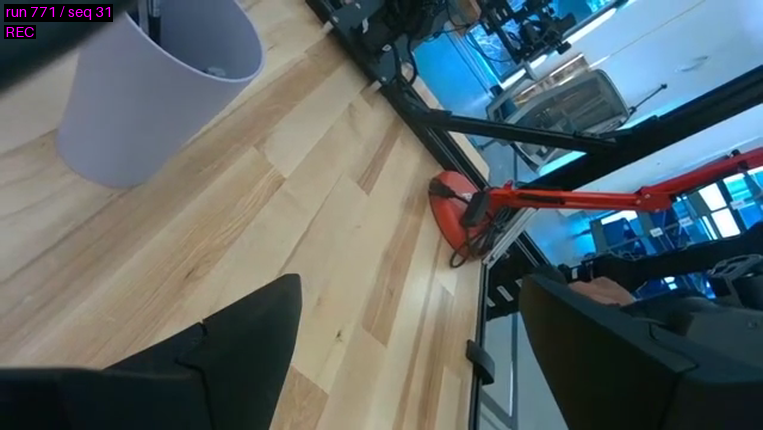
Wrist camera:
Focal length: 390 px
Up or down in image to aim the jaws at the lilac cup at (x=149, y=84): up
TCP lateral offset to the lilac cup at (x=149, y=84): 5.0 inches left
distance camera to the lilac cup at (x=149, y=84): 7.4 inches
